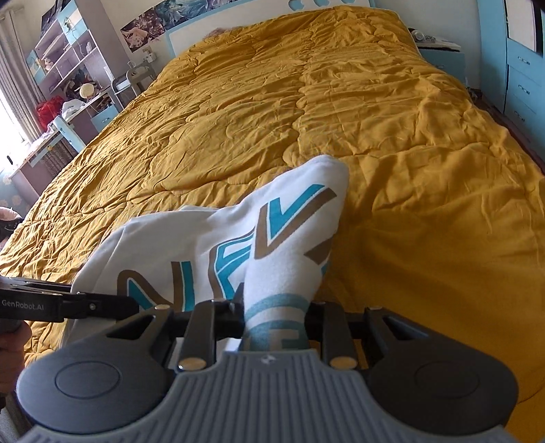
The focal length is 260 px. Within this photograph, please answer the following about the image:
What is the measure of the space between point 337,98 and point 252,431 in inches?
22.92

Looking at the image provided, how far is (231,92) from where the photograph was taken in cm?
82.4

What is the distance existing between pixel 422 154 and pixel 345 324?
30.2 centimetres

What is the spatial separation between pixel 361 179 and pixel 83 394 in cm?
31.1

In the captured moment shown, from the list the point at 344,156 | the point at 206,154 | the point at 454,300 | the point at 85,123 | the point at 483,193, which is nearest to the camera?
the point at 454,300

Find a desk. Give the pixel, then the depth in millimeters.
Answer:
[85,124], 1848 millimeters

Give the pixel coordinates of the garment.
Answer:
(210,238)

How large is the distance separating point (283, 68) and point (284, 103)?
49.0cm

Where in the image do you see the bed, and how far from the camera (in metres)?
[375,117], 0.409 metres

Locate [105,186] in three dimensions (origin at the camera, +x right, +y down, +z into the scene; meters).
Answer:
(-0.453, -0.098, 0.589)

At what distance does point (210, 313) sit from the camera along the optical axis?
0.276ft

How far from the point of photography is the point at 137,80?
1.556 m

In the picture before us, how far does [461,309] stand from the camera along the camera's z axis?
0.497ft

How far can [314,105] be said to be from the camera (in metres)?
0.515

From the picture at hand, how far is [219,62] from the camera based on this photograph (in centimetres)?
126.8

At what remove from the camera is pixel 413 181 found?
0.266 m

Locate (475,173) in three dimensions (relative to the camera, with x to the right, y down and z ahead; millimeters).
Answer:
(249, -60, 240)

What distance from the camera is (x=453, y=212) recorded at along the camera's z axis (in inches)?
8.69

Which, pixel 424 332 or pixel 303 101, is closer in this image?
pixel 424 332

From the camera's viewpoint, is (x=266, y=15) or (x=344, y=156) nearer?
(x=344, y=156)
